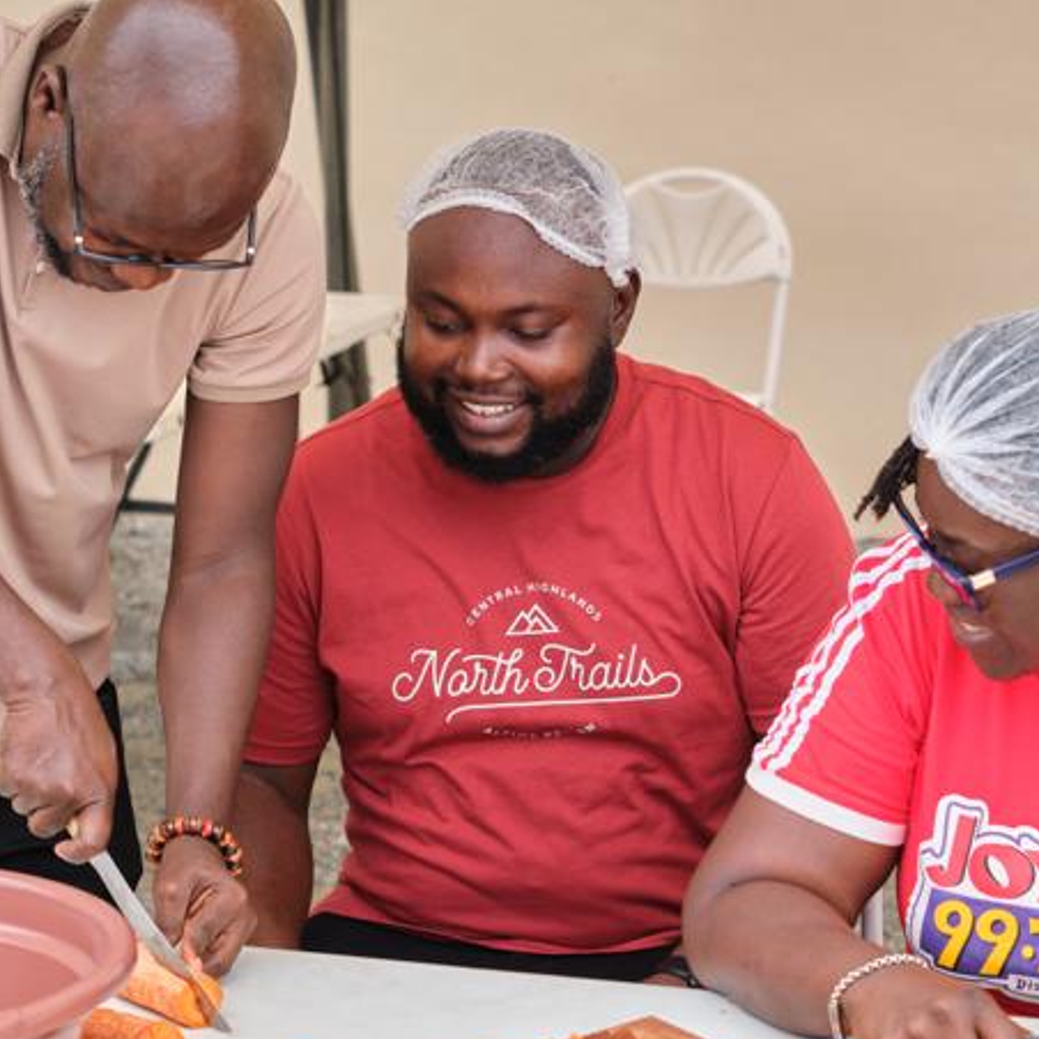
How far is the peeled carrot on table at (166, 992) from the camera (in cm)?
215.4
